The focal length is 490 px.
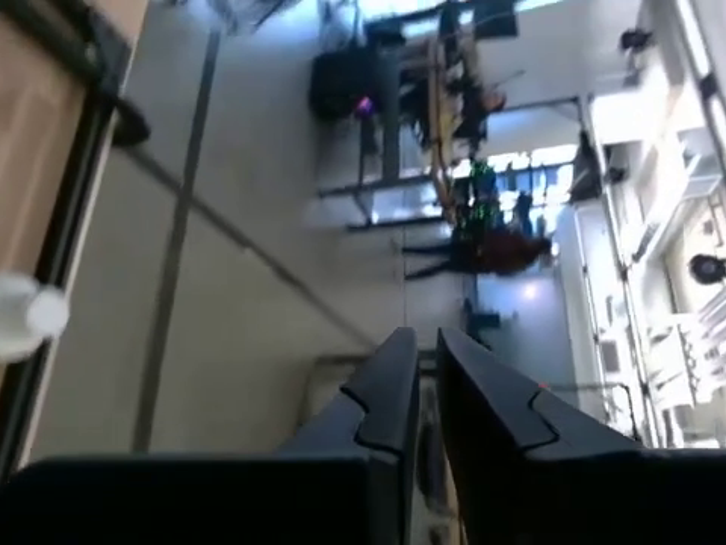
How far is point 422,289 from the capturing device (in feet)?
16.210

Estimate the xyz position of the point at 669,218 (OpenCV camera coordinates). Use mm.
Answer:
(2811, -494, 4322)

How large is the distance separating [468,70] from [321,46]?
1107 mm

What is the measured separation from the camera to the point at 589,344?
437.4cm

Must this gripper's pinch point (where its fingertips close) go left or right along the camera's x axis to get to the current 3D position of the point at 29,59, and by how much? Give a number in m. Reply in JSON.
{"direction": "left", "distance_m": 0.333}

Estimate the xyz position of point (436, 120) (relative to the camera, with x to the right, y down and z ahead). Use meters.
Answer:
(0.487, -1.002, 3.206)

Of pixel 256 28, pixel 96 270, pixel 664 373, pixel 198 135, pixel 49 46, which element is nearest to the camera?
pixel 49 46

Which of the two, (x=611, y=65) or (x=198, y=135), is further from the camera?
(x=611, y=65)

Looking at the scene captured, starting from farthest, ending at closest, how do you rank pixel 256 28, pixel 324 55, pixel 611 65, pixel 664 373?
1. pixel 664 373
2. pixel 611 65
3. pixel 324 55
4. pixel 256 28

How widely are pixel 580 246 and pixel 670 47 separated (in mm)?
1803

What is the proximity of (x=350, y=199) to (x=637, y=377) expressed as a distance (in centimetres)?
298.2

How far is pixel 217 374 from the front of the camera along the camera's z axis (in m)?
2.102

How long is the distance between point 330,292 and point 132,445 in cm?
180.0

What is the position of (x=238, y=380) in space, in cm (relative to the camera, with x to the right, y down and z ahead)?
(-55.4, 48.3, 223.5)

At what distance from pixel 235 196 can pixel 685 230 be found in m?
4.169

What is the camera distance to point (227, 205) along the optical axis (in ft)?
7.586

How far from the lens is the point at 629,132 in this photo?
13.492ft

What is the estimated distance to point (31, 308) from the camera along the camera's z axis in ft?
0.928

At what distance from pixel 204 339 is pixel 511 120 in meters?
3.084

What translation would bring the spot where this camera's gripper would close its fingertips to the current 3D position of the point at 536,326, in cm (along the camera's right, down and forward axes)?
(162.1, 48.7, 444.4)

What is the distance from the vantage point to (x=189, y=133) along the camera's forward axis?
2.104 metres

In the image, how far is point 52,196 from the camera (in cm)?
48.7

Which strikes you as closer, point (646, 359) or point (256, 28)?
point (256, 28)

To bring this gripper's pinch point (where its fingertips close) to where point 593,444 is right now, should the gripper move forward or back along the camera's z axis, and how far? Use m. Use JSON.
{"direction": "back", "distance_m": 0.051}

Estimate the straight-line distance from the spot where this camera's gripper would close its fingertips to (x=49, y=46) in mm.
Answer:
552

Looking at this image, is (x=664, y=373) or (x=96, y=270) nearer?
(x=96, y=270)

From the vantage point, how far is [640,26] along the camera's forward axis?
12.569ft
